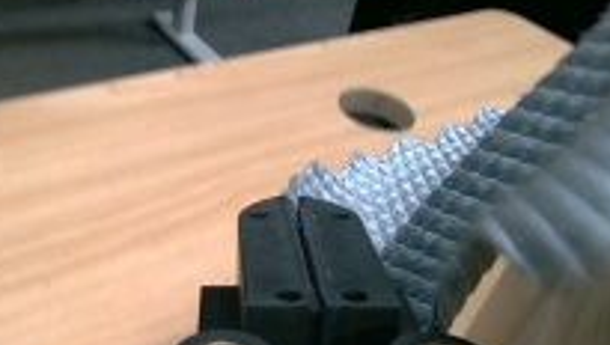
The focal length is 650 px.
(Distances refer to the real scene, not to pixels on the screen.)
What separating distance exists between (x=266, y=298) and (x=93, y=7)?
6.347 feet

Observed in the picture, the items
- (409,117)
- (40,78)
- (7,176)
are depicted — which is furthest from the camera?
(40,78)

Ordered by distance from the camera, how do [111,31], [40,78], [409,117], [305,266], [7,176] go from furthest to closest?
[111,31] > [40,78] > [409,117] > [7,176] > [305,266]

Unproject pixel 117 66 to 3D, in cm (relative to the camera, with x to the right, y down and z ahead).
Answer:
(-47.7, -26.8, 161.5)

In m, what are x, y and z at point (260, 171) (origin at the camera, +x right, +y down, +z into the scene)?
(-0.024, -0.001, 0.339)

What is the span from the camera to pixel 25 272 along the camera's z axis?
0.818ft

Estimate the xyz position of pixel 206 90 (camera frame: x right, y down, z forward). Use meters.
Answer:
(-0.060, -0.049, 0.391)

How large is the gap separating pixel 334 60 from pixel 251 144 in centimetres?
13.0

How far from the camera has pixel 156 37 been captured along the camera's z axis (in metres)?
1.784

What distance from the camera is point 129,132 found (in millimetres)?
339

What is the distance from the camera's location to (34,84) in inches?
57.72

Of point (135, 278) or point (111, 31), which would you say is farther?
point (111, 31)

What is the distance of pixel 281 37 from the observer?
198.0 centimetres

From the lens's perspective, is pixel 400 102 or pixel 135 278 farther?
pixel 400 102

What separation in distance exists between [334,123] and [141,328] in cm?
19.4

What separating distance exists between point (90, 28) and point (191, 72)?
1470mm

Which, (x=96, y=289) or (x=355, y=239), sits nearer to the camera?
(x=355, y=239)

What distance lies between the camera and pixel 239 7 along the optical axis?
209.7cm

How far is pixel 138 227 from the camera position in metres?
0.285

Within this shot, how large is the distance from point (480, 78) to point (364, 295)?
43.4 cm

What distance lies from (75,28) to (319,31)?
0.754 meters

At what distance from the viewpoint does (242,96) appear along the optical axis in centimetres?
39.5

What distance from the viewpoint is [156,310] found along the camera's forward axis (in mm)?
250
